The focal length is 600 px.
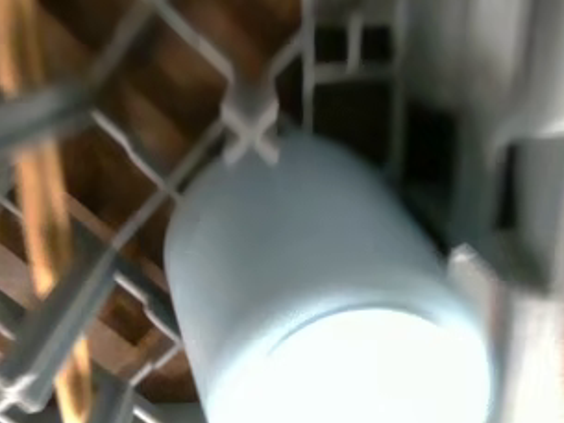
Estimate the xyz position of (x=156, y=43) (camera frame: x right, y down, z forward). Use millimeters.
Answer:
(-38, -50, 184)

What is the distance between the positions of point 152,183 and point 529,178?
0.401 ft

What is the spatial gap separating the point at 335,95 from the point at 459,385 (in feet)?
0.341

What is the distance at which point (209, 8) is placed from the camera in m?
0.183

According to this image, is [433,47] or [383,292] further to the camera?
[433,47]

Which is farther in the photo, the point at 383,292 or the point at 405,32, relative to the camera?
the point at 405,32

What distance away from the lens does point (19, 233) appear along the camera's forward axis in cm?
20.4

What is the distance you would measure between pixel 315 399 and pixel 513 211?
5.5cm

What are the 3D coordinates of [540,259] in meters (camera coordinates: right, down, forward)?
(0.048, 0.009, 0.113)

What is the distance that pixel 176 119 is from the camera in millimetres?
191

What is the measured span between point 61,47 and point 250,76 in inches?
2.26

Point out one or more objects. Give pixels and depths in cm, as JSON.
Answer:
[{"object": "cup", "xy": [324, 342], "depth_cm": 10.7}]

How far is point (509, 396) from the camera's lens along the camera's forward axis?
0.119 m

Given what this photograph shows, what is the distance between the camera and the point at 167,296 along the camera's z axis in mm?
204

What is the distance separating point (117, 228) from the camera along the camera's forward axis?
0.659 feet

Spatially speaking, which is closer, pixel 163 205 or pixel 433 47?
pixel 433 47

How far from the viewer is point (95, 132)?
194 mm

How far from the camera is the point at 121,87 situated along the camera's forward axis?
0.187 metres
